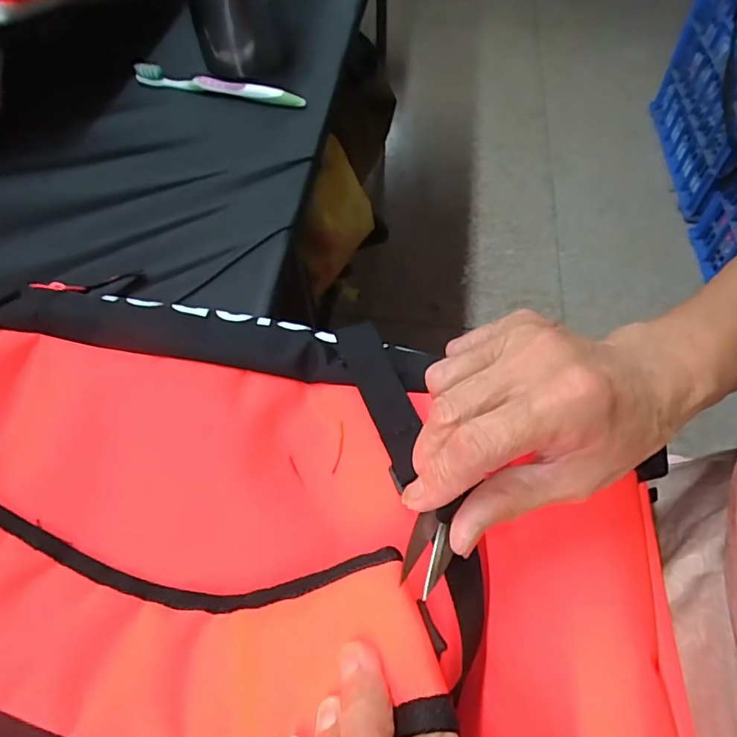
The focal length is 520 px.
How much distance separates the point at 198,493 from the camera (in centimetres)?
30.0

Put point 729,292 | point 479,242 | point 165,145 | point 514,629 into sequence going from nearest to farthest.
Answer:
point 514,629 < point 729,292 < point 165,145 < point 479,242

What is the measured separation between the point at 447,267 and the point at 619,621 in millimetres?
1178

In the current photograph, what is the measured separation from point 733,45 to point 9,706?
1.816 metres

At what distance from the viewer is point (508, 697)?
0.233 meters

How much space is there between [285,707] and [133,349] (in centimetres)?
22.7

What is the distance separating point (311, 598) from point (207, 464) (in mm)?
110

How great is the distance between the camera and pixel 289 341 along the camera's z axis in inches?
13.86

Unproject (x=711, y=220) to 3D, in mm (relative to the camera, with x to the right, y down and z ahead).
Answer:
(899, -388, 1363)

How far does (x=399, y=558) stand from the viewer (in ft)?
0.788

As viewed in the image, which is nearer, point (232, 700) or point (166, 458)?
point (232, 700)

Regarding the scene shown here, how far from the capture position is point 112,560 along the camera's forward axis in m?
0.269

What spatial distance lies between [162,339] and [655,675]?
0.325m

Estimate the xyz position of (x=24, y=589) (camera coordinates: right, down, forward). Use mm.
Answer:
(-164, 105, 247)

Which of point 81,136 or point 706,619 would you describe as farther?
point 81,136

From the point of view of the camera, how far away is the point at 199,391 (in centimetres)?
32.8

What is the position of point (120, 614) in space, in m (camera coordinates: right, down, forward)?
(-0.120, 0.119, 0.251)

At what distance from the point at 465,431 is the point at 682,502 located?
190mm

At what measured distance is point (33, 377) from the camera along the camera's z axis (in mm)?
323

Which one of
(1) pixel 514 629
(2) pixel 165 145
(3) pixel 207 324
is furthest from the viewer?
(2) pixel 165 145

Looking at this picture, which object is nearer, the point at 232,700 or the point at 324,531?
the point at 232,700

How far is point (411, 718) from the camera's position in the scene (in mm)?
186

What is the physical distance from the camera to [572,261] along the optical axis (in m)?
1.401
